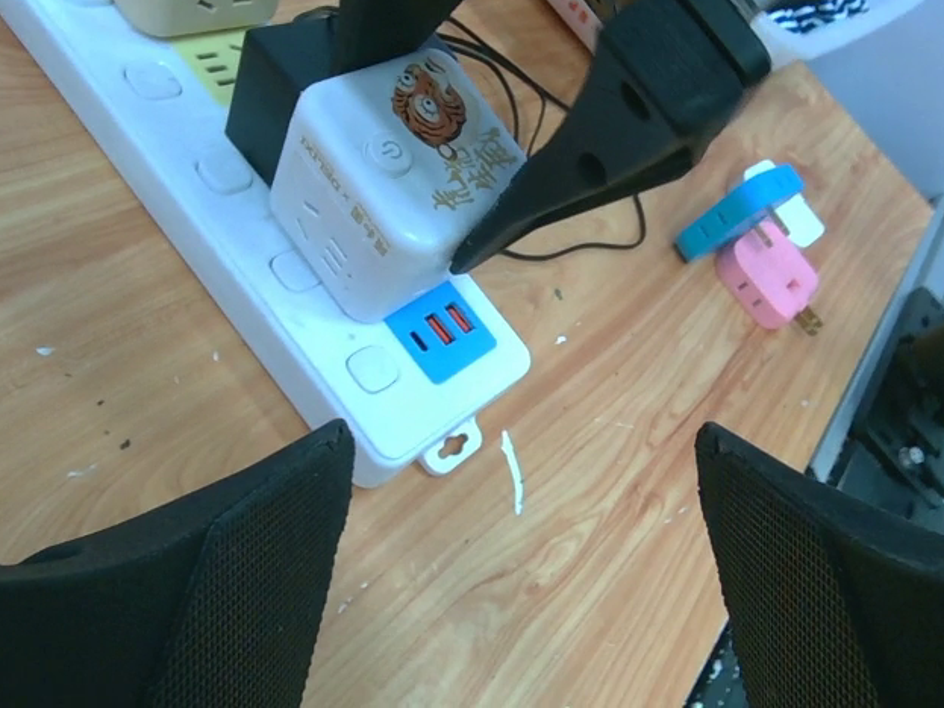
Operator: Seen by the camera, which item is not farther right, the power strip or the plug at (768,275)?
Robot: the power strip
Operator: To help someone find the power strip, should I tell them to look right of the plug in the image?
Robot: no
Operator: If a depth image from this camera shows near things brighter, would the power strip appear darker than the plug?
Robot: no
